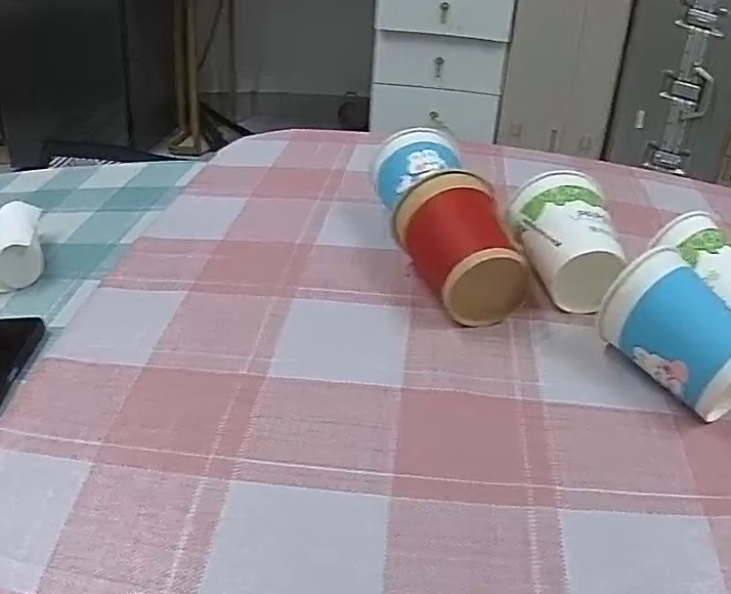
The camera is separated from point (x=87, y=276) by six hundred four millimetres.
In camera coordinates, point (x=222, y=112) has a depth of two thousand one hundred fifty-two millimetres.
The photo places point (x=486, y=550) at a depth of two hundred forty-six millimetres.
